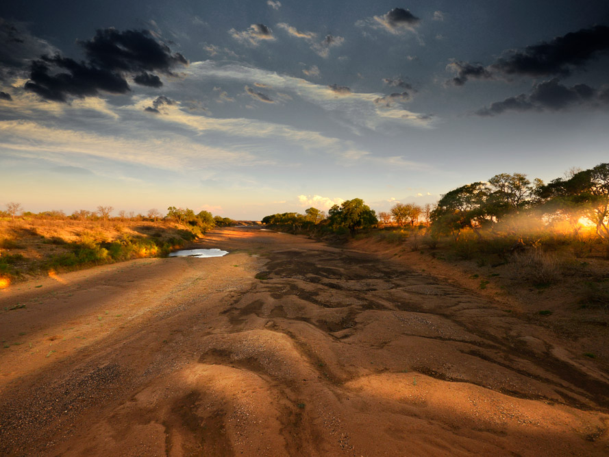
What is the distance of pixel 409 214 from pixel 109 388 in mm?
56446

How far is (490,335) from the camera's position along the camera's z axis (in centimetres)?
978

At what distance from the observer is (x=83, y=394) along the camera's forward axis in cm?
613

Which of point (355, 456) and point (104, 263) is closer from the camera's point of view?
point (355, 456)

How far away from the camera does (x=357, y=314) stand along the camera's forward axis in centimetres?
1157

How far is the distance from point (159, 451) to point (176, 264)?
2347 centimetres

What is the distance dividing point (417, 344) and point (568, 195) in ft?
79.0

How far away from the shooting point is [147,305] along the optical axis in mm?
13701

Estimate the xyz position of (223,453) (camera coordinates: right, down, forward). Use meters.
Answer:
(-1.46, 4.06, 4.17)

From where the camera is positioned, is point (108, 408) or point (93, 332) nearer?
point (108, 408)

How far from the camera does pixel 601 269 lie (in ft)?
45.5

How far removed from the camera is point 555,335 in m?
9.78

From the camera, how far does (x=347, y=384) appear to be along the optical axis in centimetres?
625

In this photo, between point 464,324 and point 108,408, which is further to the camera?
point 464,324

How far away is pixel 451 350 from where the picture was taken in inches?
327

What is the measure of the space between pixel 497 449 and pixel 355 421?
8.08 ft

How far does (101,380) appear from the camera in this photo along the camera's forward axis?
6673 millimetres

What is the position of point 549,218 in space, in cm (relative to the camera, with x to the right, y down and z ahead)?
(2091, -76, 2071)

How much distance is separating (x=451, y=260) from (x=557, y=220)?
8503 millimetres

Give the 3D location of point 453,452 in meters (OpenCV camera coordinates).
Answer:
(2.57, 3.89, 4.13)

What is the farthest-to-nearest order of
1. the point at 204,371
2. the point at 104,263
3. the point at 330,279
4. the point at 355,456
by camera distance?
the point at 104,263 → the point at 330,279 → the point at 204,371 → the point at 355,456

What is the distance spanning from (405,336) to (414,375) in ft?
8.79

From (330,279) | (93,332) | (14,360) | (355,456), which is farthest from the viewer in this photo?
(330,279)
